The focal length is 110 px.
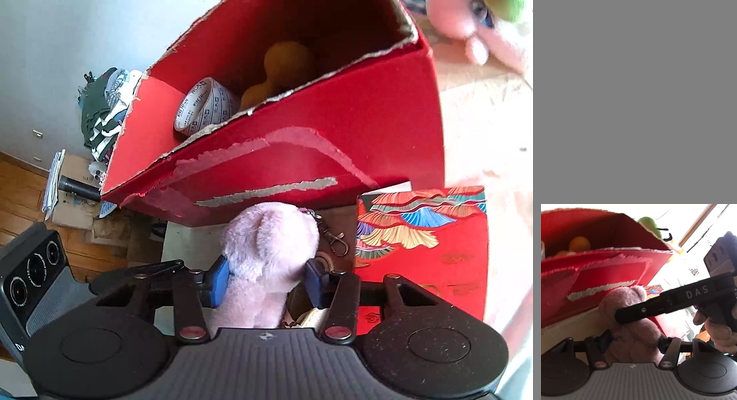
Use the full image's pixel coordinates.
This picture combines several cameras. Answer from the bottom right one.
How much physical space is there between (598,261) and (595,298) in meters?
0.085

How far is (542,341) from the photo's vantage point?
0.123 m

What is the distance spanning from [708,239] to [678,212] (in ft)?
3.473

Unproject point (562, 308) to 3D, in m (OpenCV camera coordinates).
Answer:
(-0.115, 0.010, 0.139)

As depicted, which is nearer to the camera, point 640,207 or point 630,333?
point 630,333

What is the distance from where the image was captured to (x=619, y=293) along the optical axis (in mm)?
140

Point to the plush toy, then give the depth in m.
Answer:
(630, 324), 0.130 m

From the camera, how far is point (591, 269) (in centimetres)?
11.9

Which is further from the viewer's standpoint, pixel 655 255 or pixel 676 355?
pixel 655 255

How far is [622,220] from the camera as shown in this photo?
25.8cm

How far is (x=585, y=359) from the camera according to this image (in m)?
0.147

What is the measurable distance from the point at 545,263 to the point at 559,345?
0.072 m

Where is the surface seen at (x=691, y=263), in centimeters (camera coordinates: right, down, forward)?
(99.5, -72.6, 185.5)

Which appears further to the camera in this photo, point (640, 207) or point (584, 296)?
point (640, 207)

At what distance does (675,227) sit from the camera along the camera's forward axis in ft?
3.442

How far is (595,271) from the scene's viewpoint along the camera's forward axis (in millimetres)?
126

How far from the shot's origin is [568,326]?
0.162 metres

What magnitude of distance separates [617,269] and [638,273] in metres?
0.059
